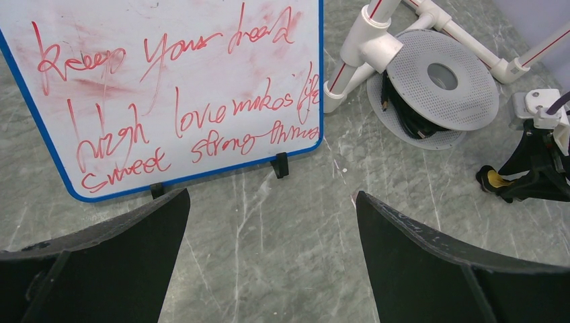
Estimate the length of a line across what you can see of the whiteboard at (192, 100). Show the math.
Real size ≈ 30.2 cm
Endpoints: (25, 100), (322, 100)
Apparent size = 322 − 25 = 297 px
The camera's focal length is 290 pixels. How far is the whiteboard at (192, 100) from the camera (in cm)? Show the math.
Distance from the camera = focal length × real size / apparent size = 290 × 30.2 / 297 = 29.5 cm
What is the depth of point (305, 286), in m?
0.34
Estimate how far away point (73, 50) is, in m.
0.25
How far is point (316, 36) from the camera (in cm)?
33.4
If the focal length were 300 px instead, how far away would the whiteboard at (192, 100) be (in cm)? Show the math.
Distance from the camera = focal length × real size / apparent size = 300 × 30.2 / 297 = 30.5 cm
